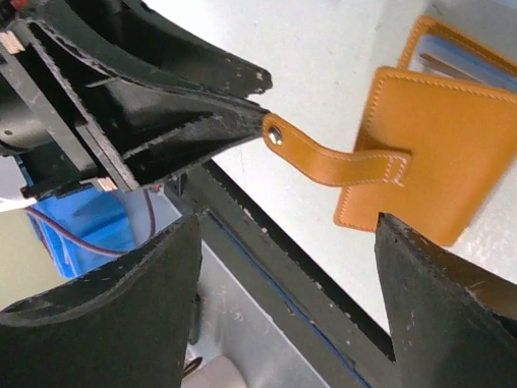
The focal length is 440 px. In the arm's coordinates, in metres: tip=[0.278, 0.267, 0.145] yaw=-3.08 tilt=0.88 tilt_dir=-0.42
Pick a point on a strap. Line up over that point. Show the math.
Strap: at (338, 169)
Spot straight below the gripper: (434, 138)
Offset right in the image ≈ -0.027 m
Offset up in the image ≈ -0.014 m
Image right, in the arm's axes = (cos(yaw), sin(yaw)) = (cos(-3.08), sin(-3.08)) = (-0.998, -0.062)
Image up, in the arm's axes = (-sin(yaw), cos(yaw)) = (0.062, -0.998)
Move = offset right · image right + offset up · image up = -0.027 · (-0.998, -0.062) + (-0.014) · (0.062, -0.998) = (0.026, 0.016) m
Target = tip + move = (0.278, 0.267) + (0.026, 0.016) = (0.304, 0.283) m
Distance to move = √(0.026² + 0.016²) = 0.031 m
Lined up before moving (within 0.02 m)? 0.031 ≥ 0.02, so no
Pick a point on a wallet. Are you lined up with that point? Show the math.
Wallet: at (452, 113)
Spot straight below the gripper: (434, 138)
Offset right in the image ≈ 0.005 m
Offset up in the image ≈ 0.013 m
Image right, in the arm's axes = (cos(yaw), sin(yaw)) = (cos(-3.08), sin(-3.08)) = (-0.998, -0.062)
Image up, in the arm's axes = (-sin(yaw), cos(yaw)) = (0.062, -0.998)
Move = offset right · image right + offset up · image up = 0.005 · (-0.998, -0.062) + 0.013 · (0.062, -0.998) = (-0.004, -0.013) m
Target = tip + move = (0.278, 0.267) + (-0.004, -0.013) = (0.274, 0.254) m
Distance to move = √((-0.004)² + (-0.013)²) = 0.014 m
Lined up (within 0.02 m)? 0.014 < 0.02, so yes
